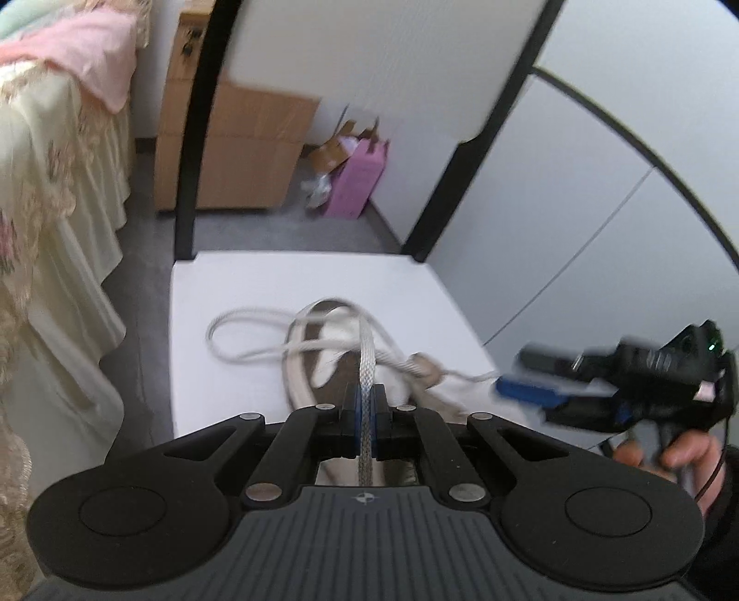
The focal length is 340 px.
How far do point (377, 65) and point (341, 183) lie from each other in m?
0.816

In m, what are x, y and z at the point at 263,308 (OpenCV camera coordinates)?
(-0.099, -0.001, 0.328)

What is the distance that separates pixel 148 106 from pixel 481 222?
1147 millimetres

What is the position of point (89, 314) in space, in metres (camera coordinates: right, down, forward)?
(-0.381, 0.007, 0.368)

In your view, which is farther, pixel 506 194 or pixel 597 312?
pixel 506 194

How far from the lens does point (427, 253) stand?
484 millimetres

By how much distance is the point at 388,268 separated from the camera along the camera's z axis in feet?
1.468

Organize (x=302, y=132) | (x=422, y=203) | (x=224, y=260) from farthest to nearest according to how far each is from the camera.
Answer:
(x=422, y=203) → (x=302, y=132) → (x=224, y=260)

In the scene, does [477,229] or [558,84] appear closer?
[558,84]

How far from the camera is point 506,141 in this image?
699 mm

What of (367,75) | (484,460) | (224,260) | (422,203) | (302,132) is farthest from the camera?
(422,203)

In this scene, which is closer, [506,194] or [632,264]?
[632,264]

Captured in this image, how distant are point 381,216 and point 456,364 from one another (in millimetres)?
865

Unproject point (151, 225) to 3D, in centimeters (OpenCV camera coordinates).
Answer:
(-60.5, -23.7, 82.8)

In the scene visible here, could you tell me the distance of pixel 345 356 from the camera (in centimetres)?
24.6

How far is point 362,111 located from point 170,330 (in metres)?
1.172

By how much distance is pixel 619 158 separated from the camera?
0.480 metres

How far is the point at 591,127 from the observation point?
51.5cm

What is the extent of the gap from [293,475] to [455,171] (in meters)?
0.420

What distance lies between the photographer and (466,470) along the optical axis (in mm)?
66

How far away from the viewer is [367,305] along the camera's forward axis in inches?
15.32

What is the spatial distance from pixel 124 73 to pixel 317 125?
839mm

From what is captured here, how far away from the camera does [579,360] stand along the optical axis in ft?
0.656
